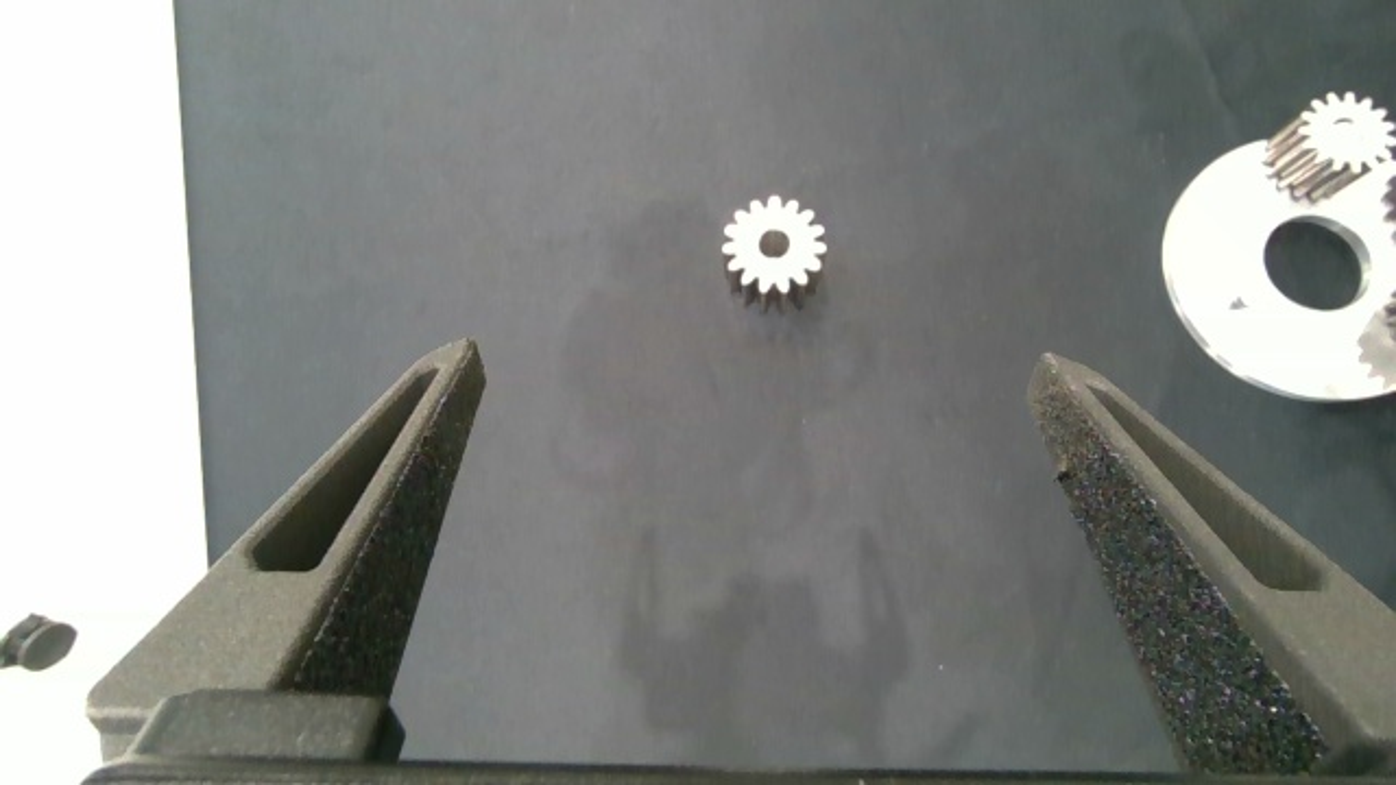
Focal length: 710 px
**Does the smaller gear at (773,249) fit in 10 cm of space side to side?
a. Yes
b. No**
a.

